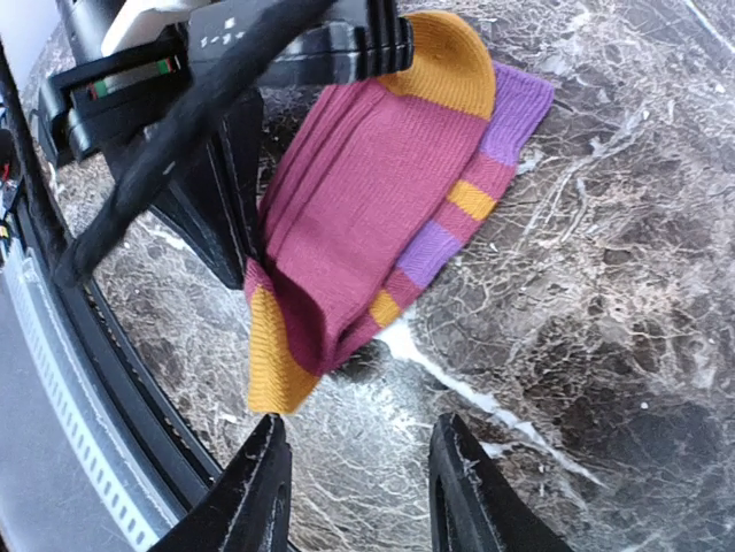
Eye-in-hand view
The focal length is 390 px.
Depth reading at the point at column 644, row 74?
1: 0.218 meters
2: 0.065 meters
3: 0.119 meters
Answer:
3
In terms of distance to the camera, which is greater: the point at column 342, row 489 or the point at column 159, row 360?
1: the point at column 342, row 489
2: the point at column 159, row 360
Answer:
2
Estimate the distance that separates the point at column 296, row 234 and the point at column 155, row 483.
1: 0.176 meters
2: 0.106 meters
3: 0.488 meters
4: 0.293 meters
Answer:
1
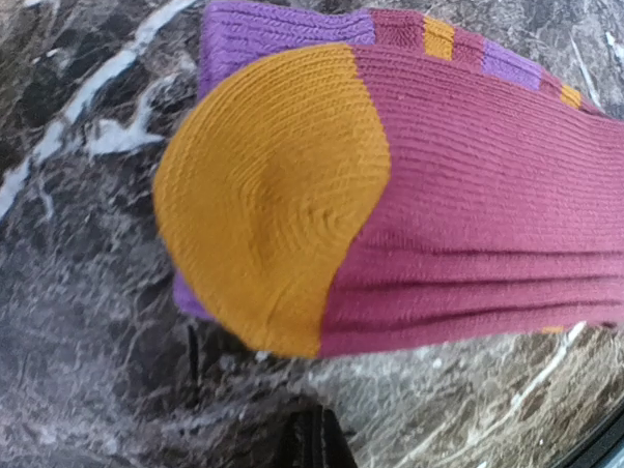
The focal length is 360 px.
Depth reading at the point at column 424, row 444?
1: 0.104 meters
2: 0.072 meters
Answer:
1
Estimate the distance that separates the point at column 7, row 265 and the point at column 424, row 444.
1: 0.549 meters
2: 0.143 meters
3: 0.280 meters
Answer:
2
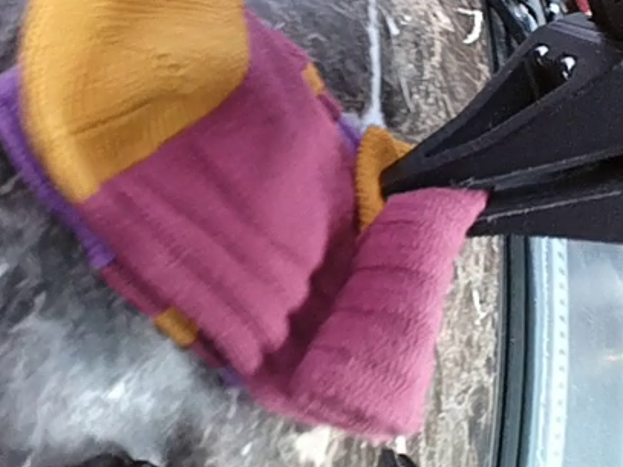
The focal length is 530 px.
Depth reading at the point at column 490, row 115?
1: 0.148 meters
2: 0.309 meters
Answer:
1
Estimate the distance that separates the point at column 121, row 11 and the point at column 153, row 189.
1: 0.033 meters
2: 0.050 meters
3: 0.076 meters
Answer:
1
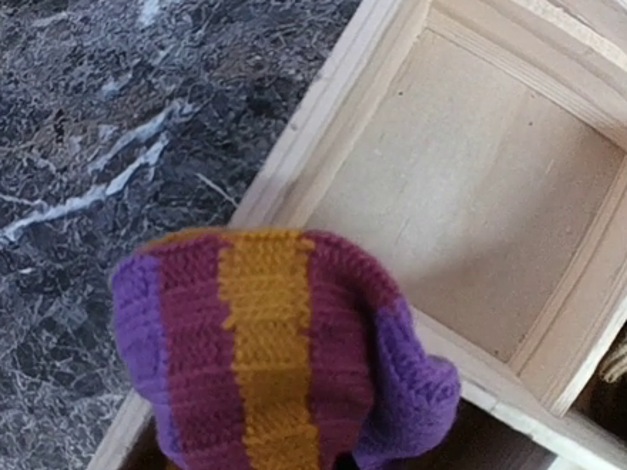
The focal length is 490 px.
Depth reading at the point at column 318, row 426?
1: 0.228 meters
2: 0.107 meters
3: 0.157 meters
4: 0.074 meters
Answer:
4
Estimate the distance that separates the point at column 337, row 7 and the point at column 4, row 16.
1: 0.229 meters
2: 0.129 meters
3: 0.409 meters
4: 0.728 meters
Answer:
2
